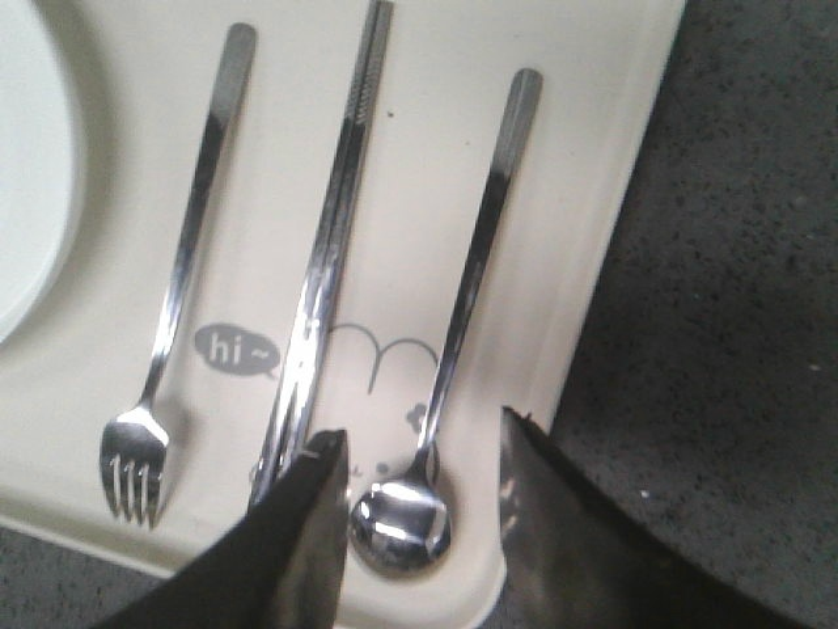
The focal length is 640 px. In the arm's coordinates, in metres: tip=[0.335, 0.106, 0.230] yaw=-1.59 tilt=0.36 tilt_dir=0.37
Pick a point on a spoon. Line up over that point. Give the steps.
Spoon: at (400, 520)
Where the gripper would land: (473, 382)
Offset right in the image ~ -0.028 m
Offset up in the image ~ -0.050 m
Image right, in the arm's axes = (cos(yaw), sin(yaw)) = (cos(-1.59), sin(-1.59)) = (-0.019, -1.000)
Image up, in the arm's axes = (-sin(yaw), cos(yaw)) = (1.000, -0.019)
Move = offset right * image right + offset up * image up = -0.028 * (-0.019, -1.000) + (-0.050) * (1.000, -0.019) = (-0.049, 0.029) m
Goal = tip + move = (0.335, 0.106) + (-0.049, 0.029) = (0.286, 0.135) m
Length of the move = sqrt((-0.049)**2 + 0.029**2) = 0.057 m
Lined up before the move (within 0.02 m)? 0.057 >= 0.02, so no
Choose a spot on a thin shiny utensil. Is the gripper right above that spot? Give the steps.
Thin shiny utensil: at (318, 298)
Where the gripper would land: (473, 382)
Offset right in the image ~ -0.055 m
Offset up in the image ~ 0.030 m
Image right, in the arm's axes = (cos(yaw), sin(yaw)) = (cos(-1.59), sin(-1.59)) = (-0.019, -1.000)
Image up, in the arm's axes = (-sin(yaw), cos(yaw)) = (1.000, -0.019)
Move = offset right * image right + offset up * image up = -0.055 * (-0.019, -1.000) + 0.030 * (1.000, -0.019) = (0.031, 0.054) m
Goal = tip + move = (0.335, 0.106) + (0.031, 0.054) = (0.366, 0.160) m
Length of the move = sqrt(0.031**2 + 0.054**2) = 0.062 m
Lined up (within 0.02 m)? 0.062 >= 0.02, so no
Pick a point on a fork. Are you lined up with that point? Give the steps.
Fork: at (135, 442)
Where the gripper would land: (473, 382)
Offset right in the image ~ -0.117 m
Offset up in the image ~ -0.018 m
Image right, in the arm's axes = (cos(yaw), sin(yaw)) = (cos(-1.59), sin(-1.59)) = (-0.019, -1.000)
Image up, in the arm's axes = (-sin(yaw), cos(yaw)) = (1.000, -0.019)
Move = offset right * image right + offset up * image up = -0.117 * (-0.019, -1.000) + (-0.018) * (1.000, -0.019) = (-0.016, 0.117) m
Goal = tip + move = (0.335, 0.106) + (-0.016, 0.117) = (0.319, 0.223) m
Length of the move = sqrt((-0.016)**2 + 0.117**2) = 0.118 m
Lined up (within 0.02 m)? 0.118 >= 0.02, so no
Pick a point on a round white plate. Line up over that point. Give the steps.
Round white plate: at (39, 143)
Where the gripper would land: (473, 382)
Offset right in the image ~ -0.149 m
Offset up in the image ~ 0.087 m
Image right, in the arm's axes = (cos(yaw), sin(yaw)) = (cos(-1.59), sin(-1.59)) = (-0.019, -1.000)
Image up, in the arm's axes = (-sin(yaw), cos(yaw)) = (1.000, -0.019)
Move = offset right * image right + offset up * image up = -0.149 * (-0.019, -1.000) + 0.087 * (1.000, -0.019) = (0.090, 0.147) m
Goal = tip + move = (0.335, 0.106) + (0.090, 0.147) = (0.425, 0.253) m
Length of the move = sqrt(0.090**2 + 0.147**2) = 0.172 m
Lined up before the move (within 0.02 m)? 0.172 >= 0.02, so no
